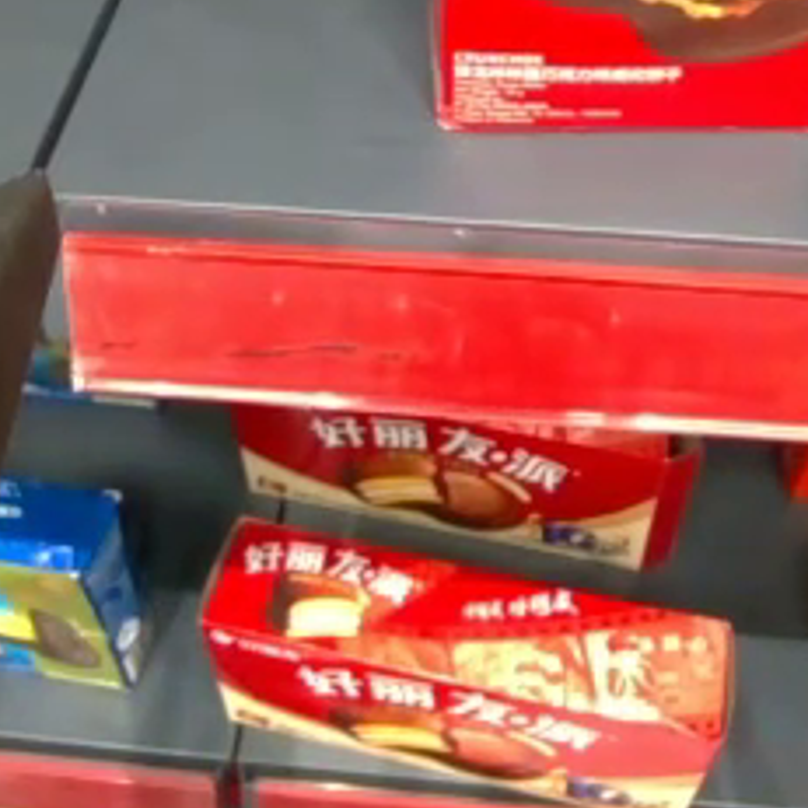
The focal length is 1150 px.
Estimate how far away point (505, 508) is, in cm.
64.2
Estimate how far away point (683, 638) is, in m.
0.51
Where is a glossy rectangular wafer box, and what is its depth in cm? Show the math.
Location: (533, 687)
Endpoints: (206, 616), (722, 728)
Size in the image = sqrt((722 - 206)**2 + (728 - 616)**2) = 528 px
True size ~ 23.6 cm
Depth = focal length * true size / size in the image = 1150 * 23.6 / 528 = 51.4 cm
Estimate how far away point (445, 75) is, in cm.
29.1
